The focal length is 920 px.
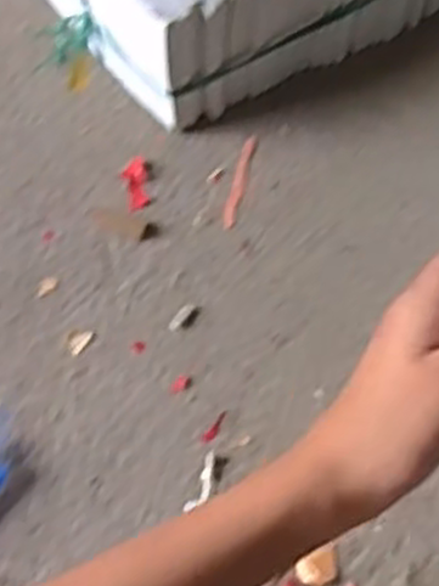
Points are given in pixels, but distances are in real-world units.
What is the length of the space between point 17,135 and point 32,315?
0.178 m

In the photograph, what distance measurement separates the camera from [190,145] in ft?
2.601

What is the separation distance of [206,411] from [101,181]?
0.727 ft

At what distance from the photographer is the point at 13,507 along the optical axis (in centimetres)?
64.4

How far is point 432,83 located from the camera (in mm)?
827

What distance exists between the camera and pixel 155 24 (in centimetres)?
68.8

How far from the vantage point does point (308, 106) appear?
822 millimetres

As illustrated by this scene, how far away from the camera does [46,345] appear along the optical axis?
701 millimetres

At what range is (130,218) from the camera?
0.757 meters

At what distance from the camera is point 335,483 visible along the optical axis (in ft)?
1.025

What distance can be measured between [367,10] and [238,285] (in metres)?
0.291

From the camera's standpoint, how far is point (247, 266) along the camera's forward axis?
2.412 ft

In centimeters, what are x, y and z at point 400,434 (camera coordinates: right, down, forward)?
(6.1, 4.7, 31.2)

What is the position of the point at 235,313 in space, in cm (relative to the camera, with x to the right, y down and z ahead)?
(1.3, 1.4, 71.6)

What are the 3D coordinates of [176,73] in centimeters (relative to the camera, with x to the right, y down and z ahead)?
(-3.5, -17.7, 73.2)

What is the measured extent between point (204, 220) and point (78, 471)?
22.0cm

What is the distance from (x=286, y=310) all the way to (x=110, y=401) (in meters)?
0.149
